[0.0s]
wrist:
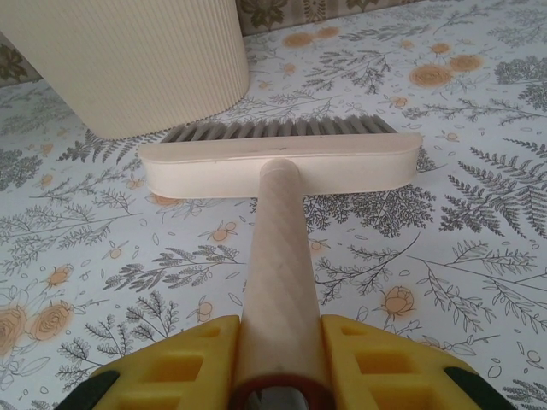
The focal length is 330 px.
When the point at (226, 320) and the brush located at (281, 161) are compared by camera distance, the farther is the brush located at (281, 161).
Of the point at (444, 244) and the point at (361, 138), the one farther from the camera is the point at (444, 244).
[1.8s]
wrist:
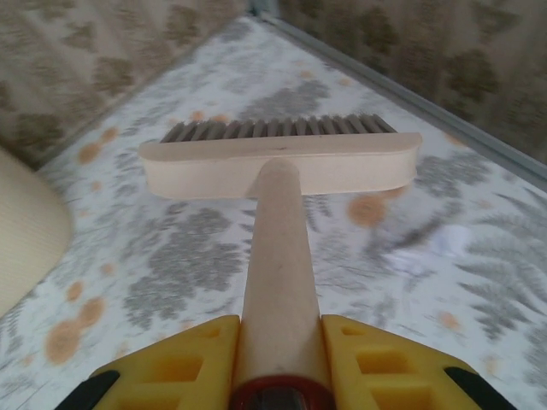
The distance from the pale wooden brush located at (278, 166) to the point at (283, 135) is 4.8 cm.
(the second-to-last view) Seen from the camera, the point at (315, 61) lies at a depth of 39.9 cm.
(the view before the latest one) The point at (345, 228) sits 25.2 cm from the camera.
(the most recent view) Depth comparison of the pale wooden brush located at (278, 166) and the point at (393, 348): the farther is the pale wooden brush located at (278, 166).
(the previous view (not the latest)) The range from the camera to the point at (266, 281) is 9.4 cm.
